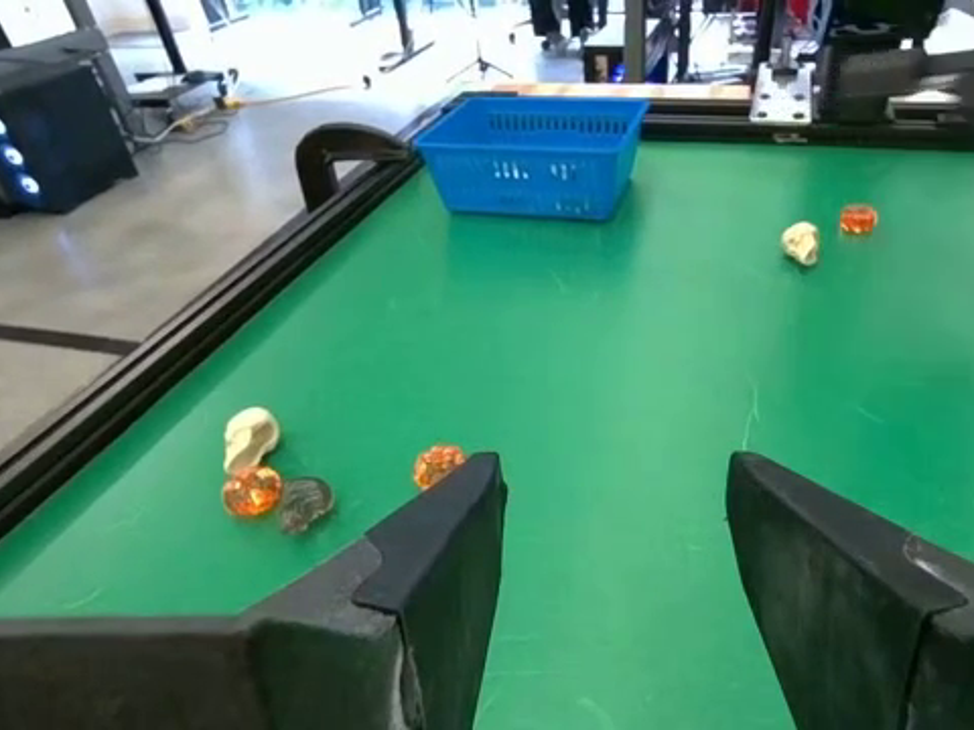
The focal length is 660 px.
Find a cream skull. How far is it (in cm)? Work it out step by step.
Pixel: (252, 432)
Endpoints: (226, 441), (276, 441)
Apparent span = 276 − 226 = 50 px
Real span ≈ 2.1 cm
Depth = focal length × real span ÷ apparent span = 660 × 2.1 ÷ 50 = 27.7 cm
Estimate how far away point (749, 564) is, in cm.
9.5
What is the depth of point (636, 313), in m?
0.378
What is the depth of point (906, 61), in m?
0.323
